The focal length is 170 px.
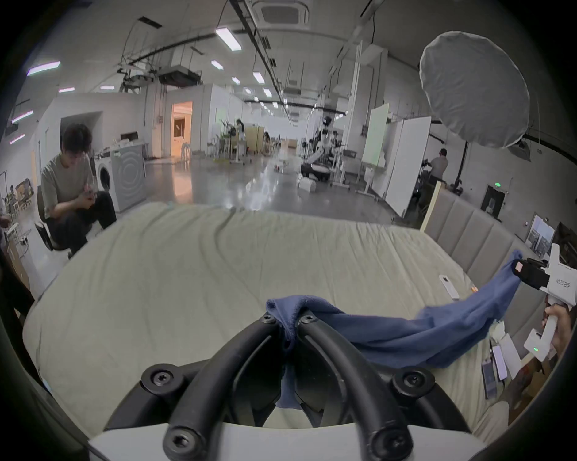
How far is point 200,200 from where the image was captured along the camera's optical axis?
2362 millimetres

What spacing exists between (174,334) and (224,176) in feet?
12.253

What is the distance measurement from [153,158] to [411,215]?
27.353ft

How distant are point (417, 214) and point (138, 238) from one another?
453.4 cm

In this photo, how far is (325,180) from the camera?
156.85 inches

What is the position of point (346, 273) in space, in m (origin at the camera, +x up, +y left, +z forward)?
(-0.160, -0.213, 0.611)

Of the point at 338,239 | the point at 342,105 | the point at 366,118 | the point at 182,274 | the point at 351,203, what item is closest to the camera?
the point at 182,274

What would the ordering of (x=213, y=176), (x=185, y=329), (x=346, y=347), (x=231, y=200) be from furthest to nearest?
(x=213, y=176) > (x=231, y=200) > (x=185, y=329) > (x=346, y=347)

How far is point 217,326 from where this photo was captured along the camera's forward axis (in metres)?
0.368

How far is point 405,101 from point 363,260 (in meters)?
7.716

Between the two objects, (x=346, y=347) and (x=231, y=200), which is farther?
(x=231, y=200)

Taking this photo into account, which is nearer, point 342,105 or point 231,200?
point 231,200

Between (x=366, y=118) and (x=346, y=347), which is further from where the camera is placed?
(x=366, y=118)

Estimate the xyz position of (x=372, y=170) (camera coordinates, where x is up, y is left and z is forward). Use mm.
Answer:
(1493, -2084, 3863)

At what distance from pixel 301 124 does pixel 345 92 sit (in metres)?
2.225

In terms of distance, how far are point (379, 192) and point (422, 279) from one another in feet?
11.472

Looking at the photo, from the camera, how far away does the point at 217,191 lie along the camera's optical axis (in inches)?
109.24

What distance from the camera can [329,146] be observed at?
360.3 cm

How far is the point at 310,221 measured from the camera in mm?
950

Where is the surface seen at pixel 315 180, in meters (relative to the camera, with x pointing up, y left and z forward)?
(1.178, -0.622, 3.940)

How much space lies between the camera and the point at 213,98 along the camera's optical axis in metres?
4.933

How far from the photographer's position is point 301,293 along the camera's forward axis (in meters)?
0.508

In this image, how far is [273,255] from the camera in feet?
2.145
